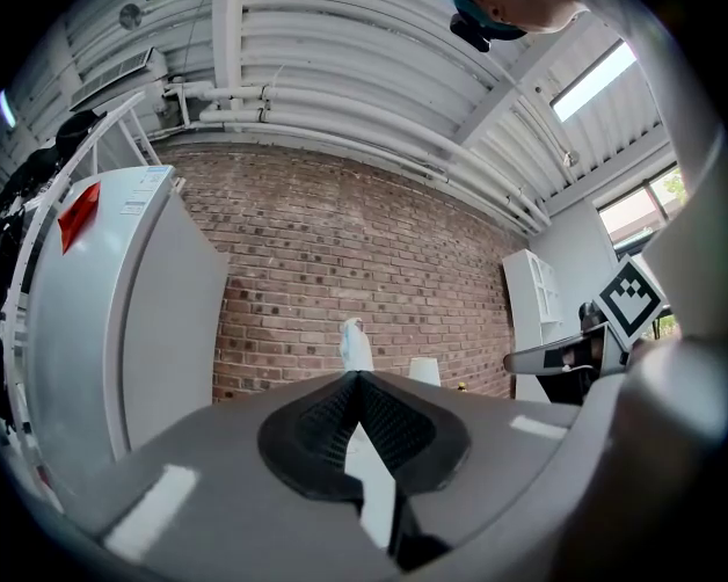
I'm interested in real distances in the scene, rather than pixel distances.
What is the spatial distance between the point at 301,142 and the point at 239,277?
44.48 inches

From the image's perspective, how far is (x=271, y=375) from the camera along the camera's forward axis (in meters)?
0.69

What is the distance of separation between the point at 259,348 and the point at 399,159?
5.129 ft

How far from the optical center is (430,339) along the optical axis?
1.03 meters

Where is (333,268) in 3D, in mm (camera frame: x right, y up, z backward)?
(-164, 121, -921)

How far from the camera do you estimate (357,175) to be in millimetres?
1174

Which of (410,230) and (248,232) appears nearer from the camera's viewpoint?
(248,232)

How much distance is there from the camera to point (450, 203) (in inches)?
59.36

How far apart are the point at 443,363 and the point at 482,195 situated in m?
1.75

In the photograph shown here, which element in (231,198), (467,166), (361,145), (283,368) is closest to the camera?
(283,368)

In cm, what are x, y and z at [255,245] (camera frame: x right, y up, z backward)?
(-56.0, 23.6, -80.1)

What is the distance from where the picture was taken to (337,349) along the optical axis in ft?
2.71

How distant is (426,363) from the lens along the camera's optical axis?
698mm

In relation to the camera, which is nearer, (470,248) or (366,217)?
(366,217)

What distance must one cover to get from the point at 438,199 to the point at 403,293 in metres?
1.06

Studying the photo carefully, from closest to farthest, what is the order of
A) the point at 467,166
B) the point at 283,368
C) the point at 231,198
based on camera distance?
the point at 283,368, the point at 231,198, the point at 467,166

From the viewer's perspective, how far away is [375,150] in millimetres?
1074

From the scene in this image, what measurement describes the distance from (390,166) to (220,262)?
1464mm

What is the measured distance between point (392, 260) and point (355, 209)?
1.357 feet

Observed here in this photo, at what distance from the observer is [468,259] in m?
1.37

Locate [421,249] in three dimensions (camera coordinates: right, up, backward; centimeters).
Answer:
(40.4, 28.9, -118.3)

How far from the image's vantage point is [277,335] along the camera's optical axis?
745 millimetres

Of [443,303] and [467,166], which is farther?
[467,166]
